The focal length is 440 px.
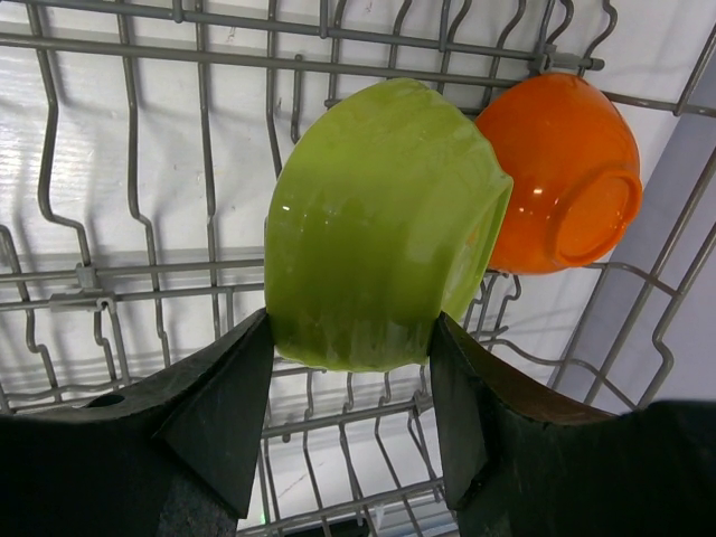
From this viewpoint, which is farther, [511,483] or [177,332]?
[177,332]

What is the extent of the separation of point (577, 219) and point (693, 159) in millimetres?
127

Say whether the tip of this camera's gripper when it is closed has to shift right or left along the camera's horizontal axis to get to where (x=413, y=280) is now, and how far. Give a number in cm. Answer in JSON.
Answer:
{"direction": "right", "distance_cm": 1.9}

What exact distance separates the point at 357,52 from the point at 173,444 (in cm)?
18.8

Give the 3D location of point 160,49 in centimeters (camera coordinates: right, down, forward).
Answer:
(-8.4, -8.9, 17.8)

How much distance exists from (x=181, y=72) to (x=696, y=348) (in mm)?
342

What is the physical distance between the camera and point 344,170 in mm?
119

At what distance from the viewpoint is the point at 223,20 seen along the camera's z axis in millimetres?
179

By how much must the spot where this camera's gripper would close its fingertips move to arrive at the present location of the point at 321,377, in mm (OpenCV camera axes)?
(-25, 59, 156)

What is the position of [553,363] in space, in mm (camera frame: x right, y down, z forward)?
(137, 71, 321)

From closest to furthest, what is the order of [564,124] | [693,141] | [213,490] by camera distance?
[213,490] < [564,124] < [693,141]

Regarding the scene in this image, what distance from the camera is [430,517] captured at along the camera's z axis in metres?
0.48

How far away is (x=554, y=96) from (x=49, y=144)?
0.756 ft

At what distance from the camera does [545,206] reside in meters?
0.21

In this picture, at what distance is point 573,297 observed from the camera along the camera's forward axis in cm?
34.7

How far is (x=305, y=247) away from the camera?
12.1 cm

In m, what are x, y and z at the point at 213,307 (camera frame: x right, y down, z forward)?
(-0.086, 0.023, 0.248)

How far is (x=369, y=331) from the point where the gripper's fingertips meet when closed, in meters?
0.02

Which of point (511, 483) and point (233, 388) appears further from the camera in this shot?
point (233, 388)

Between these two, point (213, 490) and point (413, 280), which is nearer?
point (213, 490)

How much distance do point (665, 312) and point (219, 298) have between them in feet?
0.89

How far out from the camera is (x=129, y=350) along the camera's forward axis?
0.25m

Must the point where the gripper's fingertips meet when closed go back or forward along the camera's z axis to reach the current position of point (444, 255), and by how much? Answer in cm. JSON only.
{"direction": "back", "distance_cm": 2.6}

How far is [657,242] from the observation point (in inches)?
11.56

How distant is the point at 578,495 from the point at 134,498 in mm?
60

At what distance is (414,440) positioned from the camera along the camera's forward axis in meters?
0.37

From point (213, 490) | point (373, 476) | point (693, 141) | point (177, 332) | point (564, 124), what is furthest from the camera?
point (373, 476)
